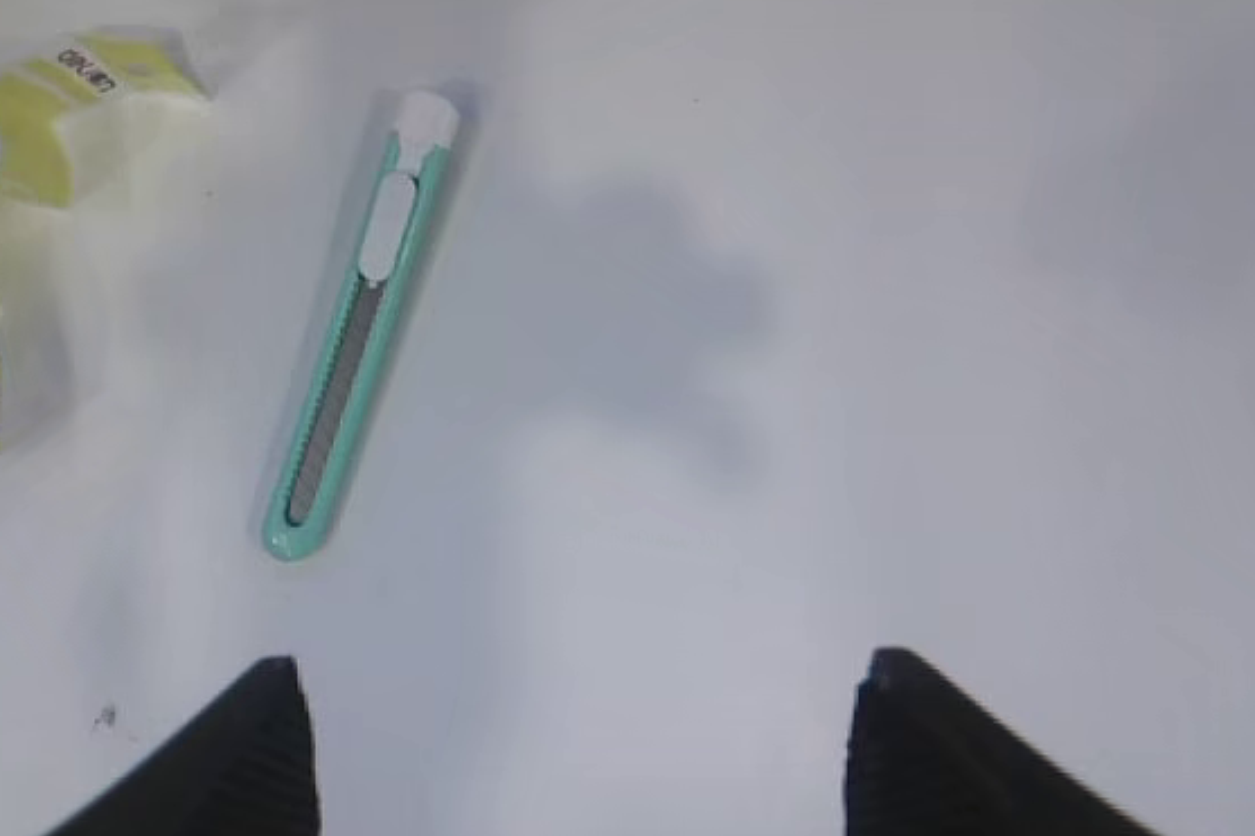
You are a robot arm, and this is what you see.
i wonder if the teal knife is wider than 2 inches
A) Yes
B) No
B) No
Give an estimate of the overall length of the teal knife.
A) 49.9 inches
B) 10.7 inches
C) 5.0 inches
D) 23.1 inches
C) 5.0 inches
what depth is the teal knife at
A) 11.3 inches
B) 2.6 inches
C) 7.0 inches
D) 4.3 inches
A) 11.3 inches
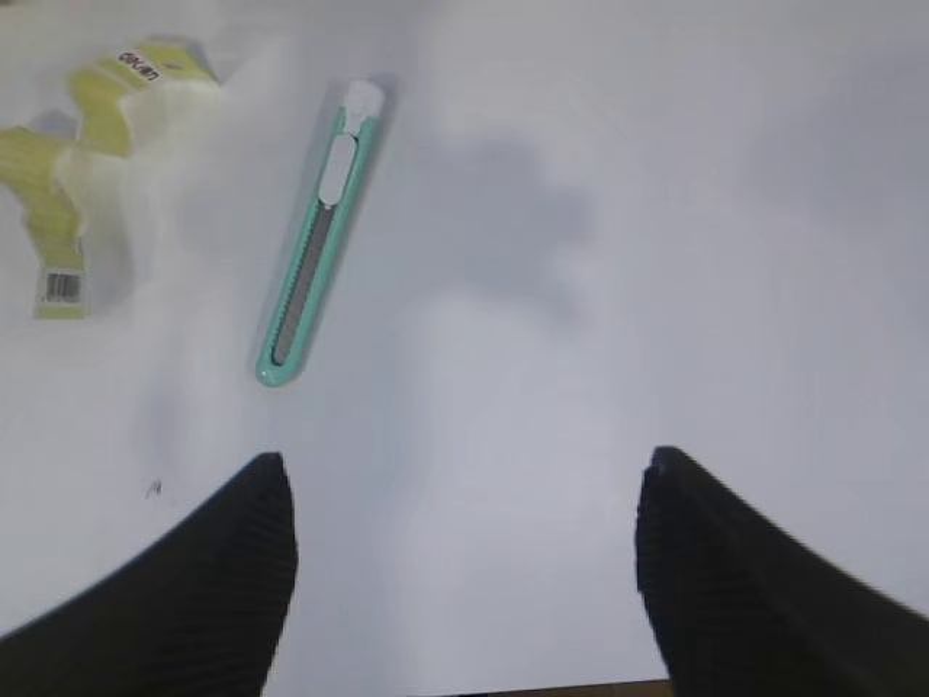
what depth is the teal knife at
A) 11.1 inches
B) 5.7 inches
A) 11.1 inches
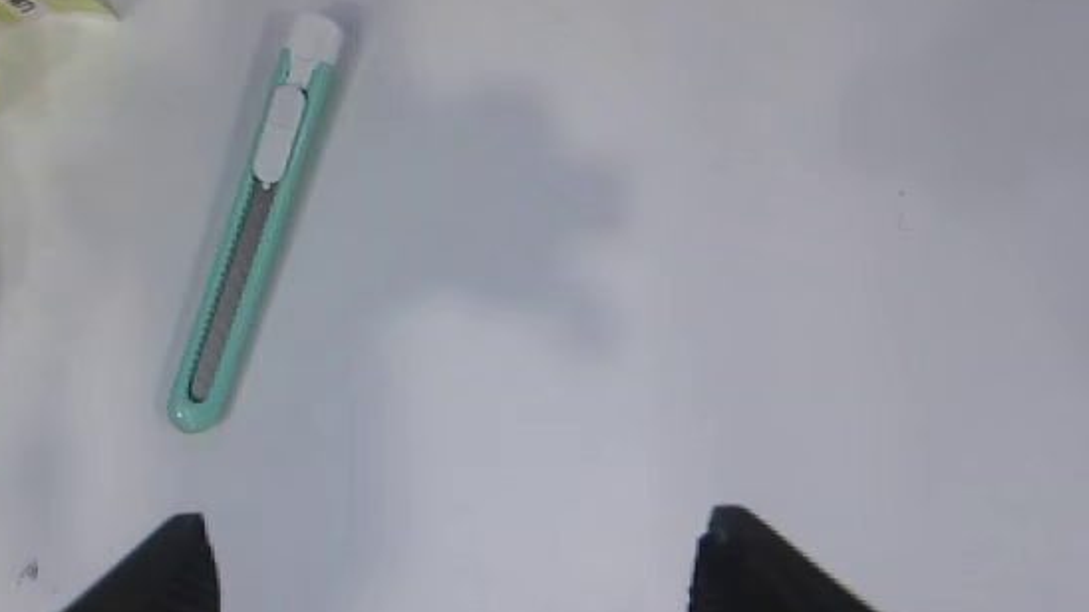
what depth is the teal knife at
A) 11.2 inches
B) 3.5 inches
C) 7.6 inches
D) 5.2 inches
A) 11.2 inches
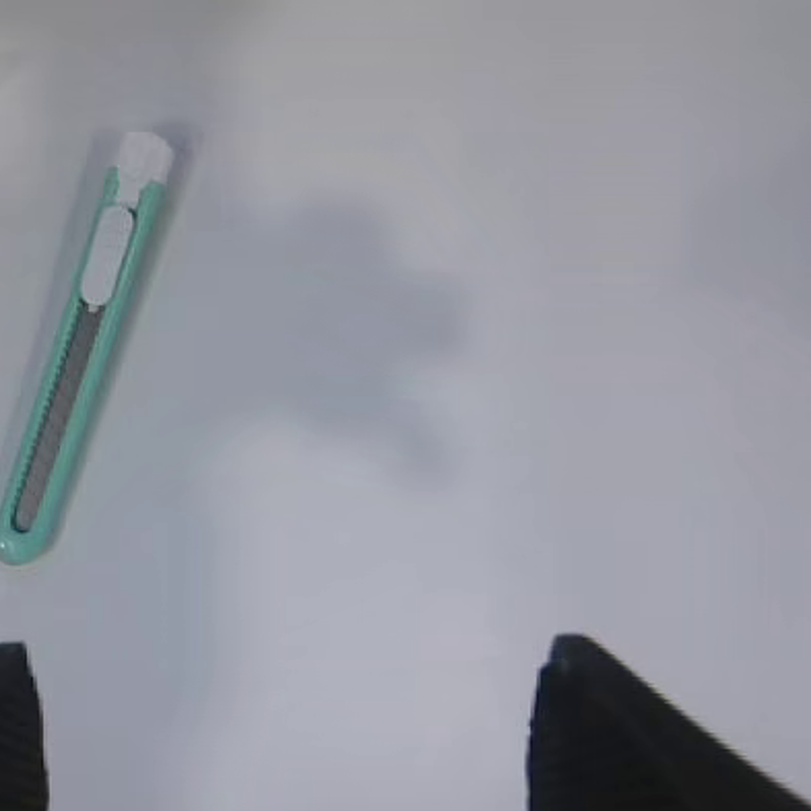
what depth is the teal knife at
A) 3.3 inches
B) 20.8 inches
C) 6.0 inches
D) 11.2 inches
D) 11.2 inches
